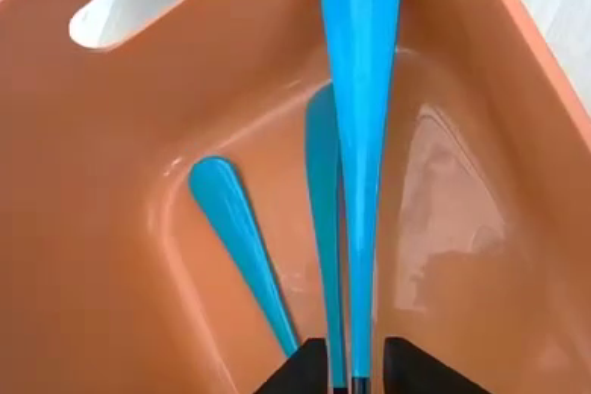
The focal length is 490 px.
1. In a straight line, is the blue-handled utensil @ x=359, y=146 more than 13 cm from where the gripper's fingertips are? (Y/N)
N.
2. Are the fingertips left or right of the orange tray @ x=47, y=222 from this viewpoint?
right
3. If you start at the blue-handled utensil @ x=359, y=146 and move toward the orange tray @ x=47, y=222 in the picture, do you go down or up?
down
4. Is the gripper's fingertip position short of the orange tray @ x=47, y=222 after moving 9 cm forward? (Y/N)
N.
